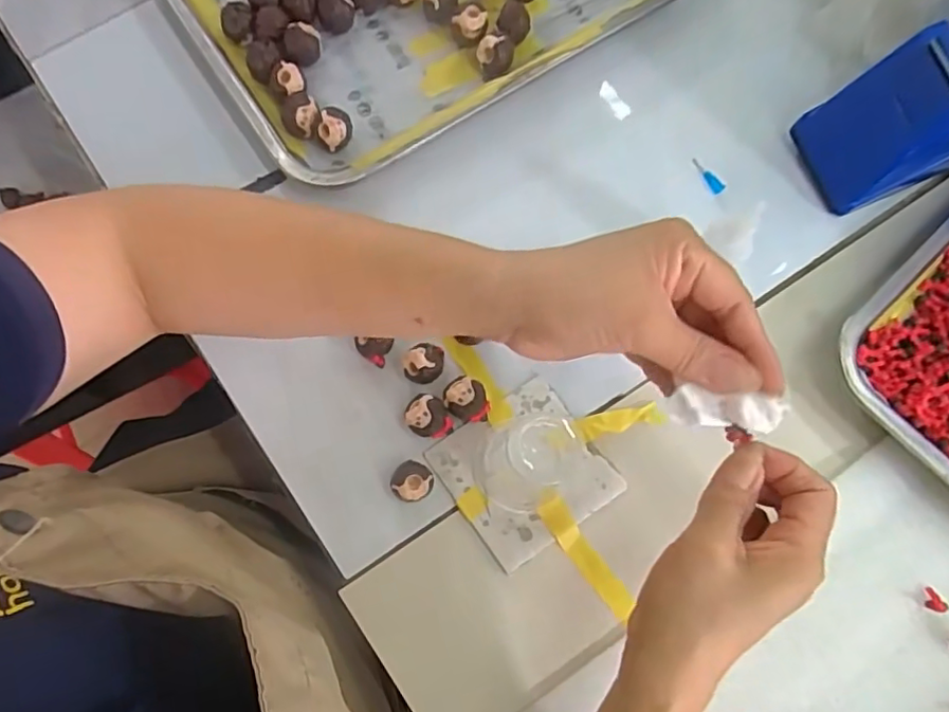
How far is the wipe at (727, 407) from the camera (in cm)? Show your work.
Endpoints: (668, 399), (783, 419)
Physical span ≈ 5.2 cm
Span in the image = √((783 − 668)² + (419 − 399)²) = 117 px
Focal length ≈ 620 px
Depth = focal length × physical span ÷ span in the image = 620 × 5.2 ÷ 117 = 27.6 cm
